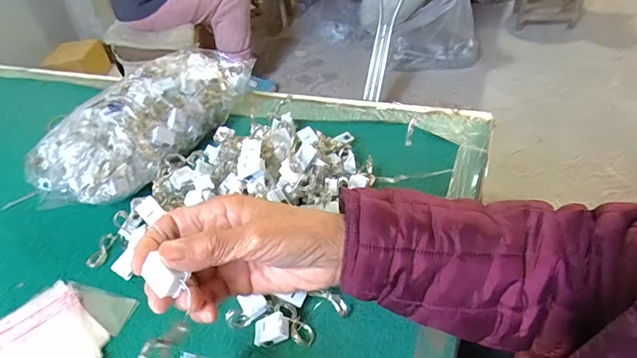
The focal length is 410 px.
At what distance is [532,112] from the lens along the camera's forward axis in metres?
1.489

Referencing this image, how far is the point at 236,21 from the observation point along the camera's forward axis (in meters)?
1.506

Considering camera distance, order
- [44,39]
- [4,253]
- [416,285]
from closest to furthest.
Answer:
1. [416,285]
2. [4,253]
3. [44,39]

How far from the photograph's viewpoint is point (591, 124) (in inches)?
56.24

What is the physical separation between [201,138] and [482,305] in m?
0.393

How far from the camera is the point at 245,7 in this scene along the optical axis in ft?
4.854

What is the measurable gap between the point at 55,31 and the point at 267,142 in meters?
2.074

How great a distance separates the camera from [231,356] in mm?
327

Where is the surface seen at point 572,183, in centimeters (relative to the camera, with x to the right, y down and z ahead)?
(75.3, 1.4, 122.6)

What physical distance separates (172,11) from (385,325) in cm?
142.9

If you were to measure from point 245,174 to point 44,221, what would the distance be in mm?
257

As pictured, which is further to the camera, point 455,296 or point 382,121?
point 382,121

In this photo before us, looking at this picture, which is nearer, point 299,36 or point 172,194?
point 172,194

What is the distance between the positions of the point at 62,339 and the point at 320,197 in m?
0.255

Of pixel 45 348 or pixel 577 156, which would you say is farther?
pixel 577 156

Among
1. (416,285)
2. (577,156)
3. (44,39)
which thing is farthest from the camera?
(44,39)

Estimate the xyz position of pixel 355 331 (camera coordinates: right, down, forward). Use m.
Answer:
(0.030, 0.122, 0.332)

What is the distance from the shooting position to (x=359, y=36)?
1.867 metres

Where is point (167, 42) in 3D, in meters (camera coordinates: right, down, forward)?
(-0.533, -0.484, 1.466)

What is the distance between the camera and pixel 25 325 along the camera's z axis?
1.169 feet

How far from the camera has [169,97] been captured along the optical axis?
513 mm

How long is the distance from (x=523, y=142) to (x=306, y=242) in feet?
4.274

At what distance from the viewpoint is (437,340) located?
0.318 metres
